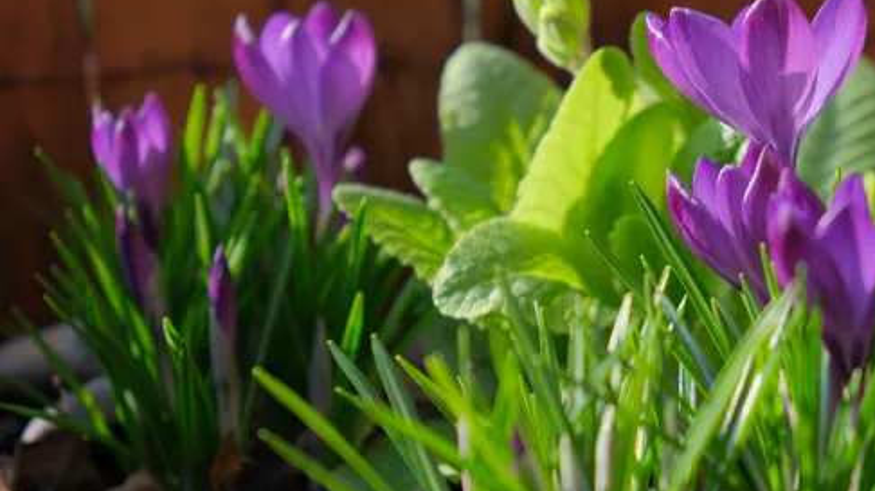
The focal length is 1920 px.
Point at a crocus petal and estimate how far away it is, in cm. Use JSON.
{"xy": [778, 67], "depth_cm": 38.4}
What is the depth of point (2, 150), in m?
0.686
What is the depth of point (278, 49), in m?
0.537
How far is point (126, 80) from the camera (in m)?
0.714
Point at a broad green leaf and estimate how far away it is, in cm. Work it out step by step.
Location: (577, 144)
Edges: (537, 225), (620, 51)
Span in pixels = sqrt((620 - 537)**2 + (225 - 51)**2) = 193 px
Real span ~ 5.0 cm
Distance from the camera = focal length * real span / span in pixels = 1920 * 5.0 / 193 = 49.7 cm
